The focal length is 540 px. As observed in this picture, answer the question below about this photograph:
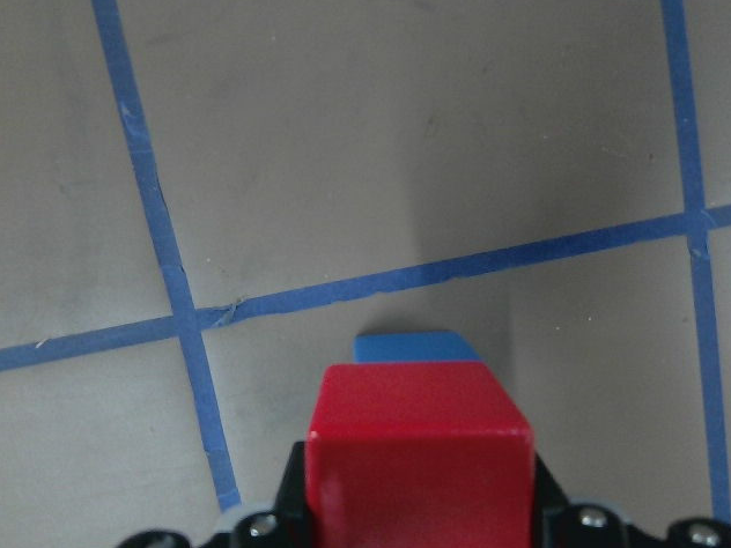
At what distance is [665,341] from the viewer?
0.828 ft

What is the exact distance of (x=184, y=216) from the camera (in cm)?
23.4

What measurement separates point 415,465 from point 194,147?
16.9 centimetres

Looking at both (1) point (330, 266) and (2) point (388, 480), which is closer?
(2) point (388, 480)

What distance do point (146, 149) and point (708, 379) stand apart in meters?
0.279

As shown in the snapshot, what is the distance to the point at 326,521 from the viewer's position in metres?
0.115

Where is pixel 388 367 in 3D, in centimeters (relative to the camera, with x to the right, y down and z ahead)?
(0.7, 2.8, 16.3)

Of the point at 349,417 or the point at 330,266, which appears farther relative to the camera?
the point at 330,266

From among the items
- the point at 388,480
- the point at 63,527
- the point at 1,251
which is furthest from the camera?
the point at 63,527

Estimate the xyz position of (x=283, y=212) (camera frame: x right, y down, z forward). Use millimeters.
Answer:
(-36, -27, 235)

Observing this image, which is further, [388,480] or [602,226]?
[602,226]

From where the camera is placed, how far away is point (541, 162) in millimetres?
237

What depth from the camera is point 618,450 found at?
0.260 m

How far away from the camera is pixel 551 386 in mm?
253

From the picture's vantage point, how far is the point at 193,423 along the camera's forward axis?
24.8 cm

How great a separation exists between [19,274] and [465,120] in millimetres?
205

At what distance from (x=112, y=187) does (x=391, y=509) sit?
0.597 feet

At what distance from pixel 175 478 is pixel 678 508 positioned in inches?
9.71

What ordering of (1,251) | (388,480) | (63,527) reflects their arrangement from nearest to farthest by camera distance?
(388,480) < (1,251) < (63,527)

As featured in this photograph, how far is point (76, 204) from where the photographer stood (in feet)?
0.758

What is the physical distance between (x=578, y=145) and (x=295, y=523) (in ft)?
0.652

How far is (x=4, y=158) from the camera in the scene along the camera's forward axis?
0.227 meters

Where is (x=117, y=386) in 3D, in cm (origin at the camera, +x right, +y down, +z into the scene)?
(-11.2, 5.1, 24.4)
